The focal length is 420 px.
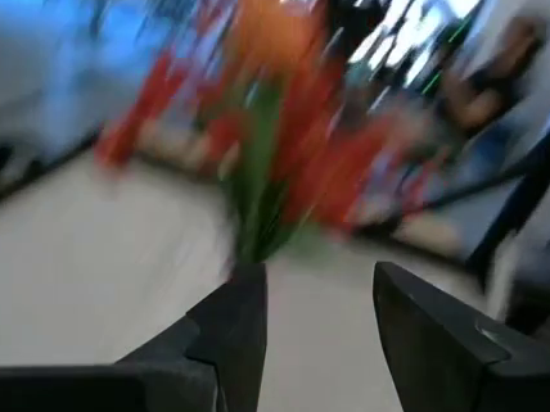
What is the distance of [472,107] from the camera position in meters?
2.30

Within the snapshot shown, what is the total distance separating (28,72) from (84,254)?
287.4 cm

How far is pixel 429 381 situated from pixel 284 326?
46.6 centimetres

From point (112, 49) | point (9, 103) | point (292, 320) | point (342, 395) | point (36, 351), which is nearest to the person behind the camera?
point (36, 351)

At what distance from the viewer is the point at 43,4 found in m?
3.91

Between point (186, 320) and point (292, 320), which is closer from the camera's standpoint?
point (186, 320)

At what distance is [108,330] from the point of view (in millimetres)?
441

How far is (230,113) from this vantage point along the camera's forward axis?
0.26 m

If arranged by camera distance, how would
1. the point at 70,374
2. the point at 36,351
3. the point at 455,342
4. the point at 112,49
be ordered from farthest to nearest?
the point at 112,49
the point at 36,351
the point at 455,342
the point at 70,374

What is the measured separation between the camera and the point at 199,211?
0.68m

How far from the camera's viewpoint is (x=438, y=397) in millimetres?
70

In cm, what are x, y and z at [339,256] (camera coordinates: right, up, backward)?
(10.8, -8.3, -68.9)

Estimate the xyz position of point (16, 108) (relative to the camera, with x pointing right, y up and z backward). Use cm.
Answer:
(-146.4, 55.3, -237.0)

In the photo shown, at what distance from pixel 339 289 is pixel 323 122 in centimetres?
40.3

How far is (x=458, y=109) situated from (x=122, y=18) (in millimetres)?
3170

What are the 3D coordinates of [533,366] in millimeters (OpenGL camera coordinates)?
(36, -22, -56)

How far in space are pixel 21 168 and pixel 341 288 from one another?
0.50 meters

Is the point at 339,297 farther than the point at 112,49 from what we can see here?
No

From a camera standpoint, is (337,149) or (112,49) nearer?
(337,149)

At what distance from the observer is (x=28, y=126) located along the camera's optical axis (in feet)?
7.39

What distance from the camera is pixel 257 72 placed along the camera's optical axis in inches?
9.61

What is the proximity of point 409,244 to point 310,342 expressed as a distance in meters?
0.33

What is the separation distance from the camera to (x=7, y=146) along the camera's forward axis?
24.31 inches
